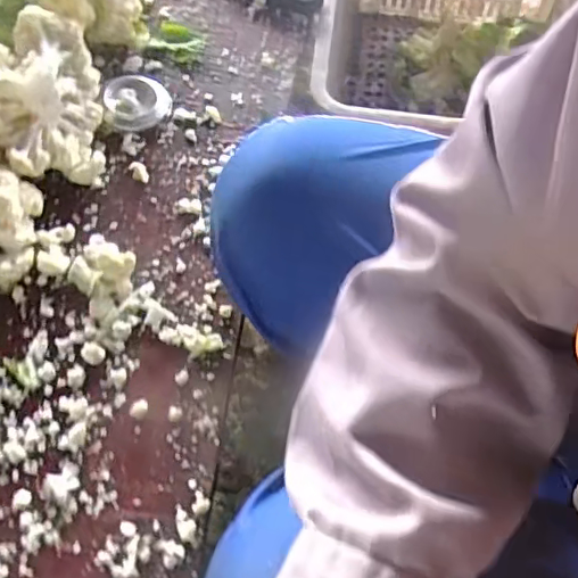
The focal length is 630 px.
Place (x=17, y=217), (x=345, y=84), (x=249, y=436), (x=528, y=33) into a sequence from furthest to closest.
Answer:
(x=345, y=84)
(x=528, y=33)
(x=249, y=436)
(x=17, y=217)

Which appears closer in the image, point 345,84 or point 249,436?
point 249,436

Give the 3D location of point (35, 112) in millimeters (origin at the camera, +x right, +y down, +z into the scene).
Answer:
(-209, -147, 542)

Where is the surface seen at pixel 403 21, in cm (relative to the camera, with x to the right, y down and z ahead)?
(20.7, -48.3, 112.2)

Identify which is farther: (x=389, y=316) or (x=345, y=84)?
(x=345, y=84)

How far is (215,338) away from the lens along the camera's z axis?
49.9cm

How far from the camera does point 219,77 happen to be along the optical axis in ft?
2.101

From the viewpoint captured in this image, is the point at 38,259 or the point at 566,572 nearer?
the point at 566,572

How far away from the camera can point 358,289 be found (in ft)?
1.018

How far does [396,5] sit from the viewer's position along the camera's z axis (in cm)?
112.3

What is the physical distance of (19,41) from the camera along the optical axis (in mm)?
558

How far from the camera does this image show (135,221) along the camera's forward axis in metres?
0.557

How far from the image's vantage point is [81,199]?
57.3 centimetres

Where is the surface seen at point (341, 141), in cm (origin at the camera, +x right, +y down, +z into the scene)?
(3.6, -9.9, 42.1)

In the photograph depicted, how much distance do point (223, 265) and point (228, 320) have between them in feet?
0.252

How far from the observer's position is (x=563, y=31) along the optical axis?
9.34 inches

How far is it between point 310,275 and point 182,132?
25.4cm

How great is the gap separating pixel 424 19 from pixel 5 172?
870 millimetres

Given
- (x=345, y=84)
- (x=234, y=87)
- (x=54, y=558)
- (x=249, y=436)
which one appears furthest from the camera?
(x=345, y=84)

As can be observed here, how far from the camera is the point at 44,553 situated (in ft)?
1.430

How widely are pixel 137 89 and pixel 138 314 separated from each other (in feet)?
0.763

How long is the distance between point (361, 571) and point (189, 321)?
0.975 feet

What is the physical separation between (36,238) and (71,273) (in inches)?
1.67
